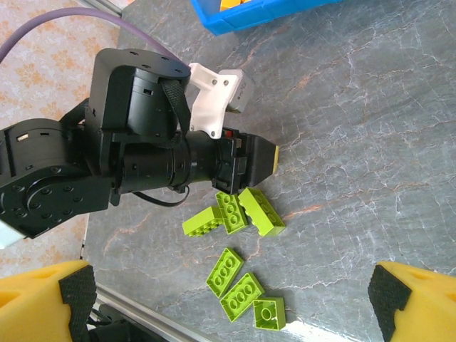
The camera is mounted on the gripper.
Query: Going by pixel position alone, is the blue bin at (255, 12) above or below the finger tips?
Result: above
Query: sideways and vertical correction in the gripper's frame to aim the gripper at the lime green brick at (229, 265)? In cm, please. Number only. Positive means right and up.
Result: -0.3, -21.7
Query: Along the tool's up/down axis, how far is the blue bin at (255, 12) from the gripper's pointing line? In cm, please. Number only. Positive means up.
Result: 10.0
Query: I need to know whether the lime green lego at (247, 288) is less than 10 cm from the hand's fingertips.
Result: no
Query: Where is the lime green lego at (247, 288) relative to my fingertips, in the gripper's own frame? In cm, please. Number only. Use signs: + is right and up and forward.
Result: 2.1, -22.7, 18.8
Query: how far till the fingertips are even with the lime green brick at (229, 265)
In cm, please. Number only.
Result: 22.0
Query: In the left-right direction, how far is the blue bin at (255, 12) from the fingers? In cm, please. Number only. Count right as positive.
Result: 3.4
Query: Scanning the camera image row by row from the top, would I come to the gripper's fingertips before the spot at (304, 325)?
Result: yes
